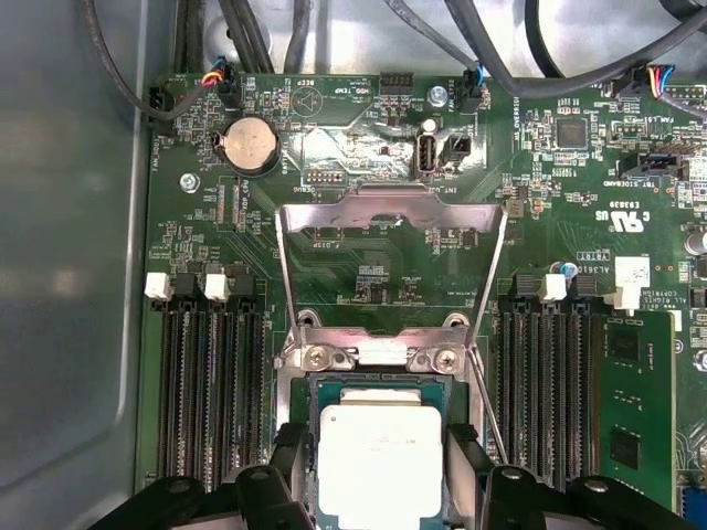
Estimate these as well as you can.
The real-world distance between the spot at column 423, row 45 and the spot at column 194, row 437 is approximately 7 inches.
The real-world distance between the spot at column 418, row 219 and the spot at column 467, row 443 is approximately 3 inches.
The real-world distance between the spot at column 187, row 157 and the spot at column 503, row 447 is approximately 6 inches.
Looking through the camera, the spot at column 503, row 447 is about 6 inches away.
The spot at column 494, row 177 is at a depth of 7 inches.
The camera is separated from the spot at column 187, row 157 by 7 inches.
